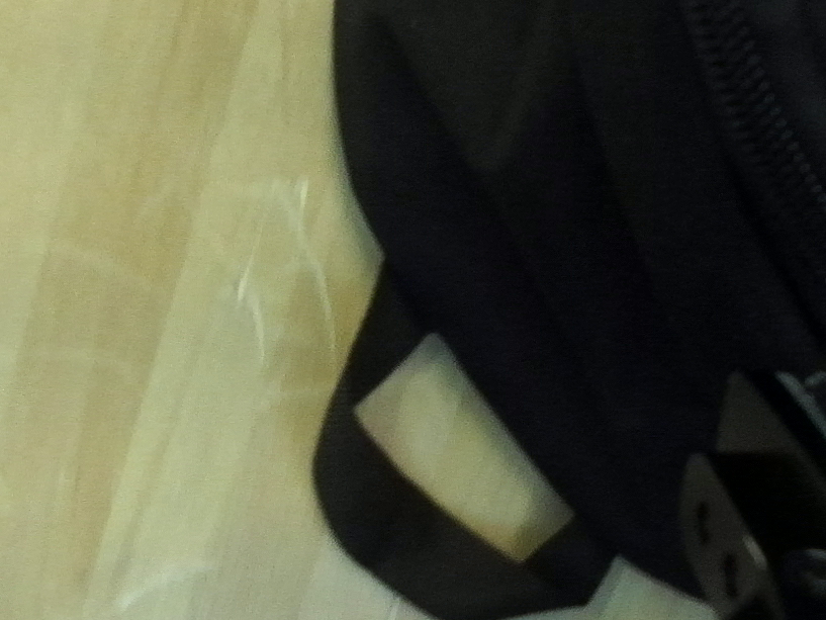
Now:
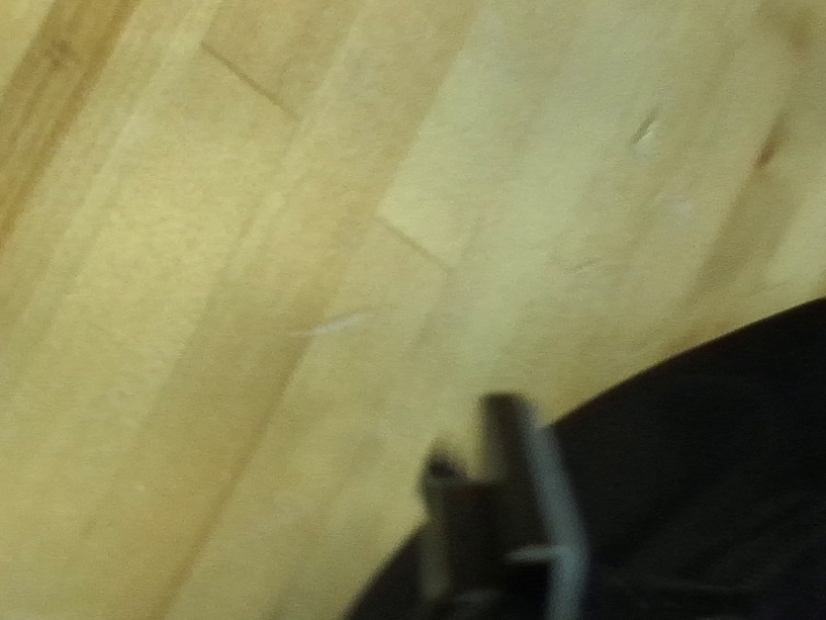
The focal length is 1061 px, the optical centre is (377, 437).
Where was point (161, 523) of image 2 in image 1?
out of view
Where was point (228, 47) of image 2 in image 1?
out of view
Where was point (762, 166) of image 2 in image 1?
out of view
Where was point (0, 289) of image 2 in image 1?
out of view
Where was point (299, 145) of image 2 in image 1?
out of view
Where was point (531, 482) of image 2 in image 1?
on the gripper
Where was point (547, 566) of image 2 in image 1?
on the gripper
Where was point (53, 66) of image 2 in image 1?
out of view
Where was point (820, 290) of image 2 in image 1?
out of view
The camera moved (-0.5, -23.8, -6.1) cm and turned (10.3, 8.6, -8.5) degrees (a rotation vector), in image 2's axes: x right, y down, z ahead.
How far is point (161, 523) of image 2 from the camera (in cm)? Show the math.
Match in image 1: out of view, so can't triangulate
Depth by eye ≈ 24.0 cm
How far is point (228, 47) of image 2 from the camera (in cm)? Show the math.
Match in image 1: out of view, so can't triangulate
Depth by eye ≈ 22.2 cm
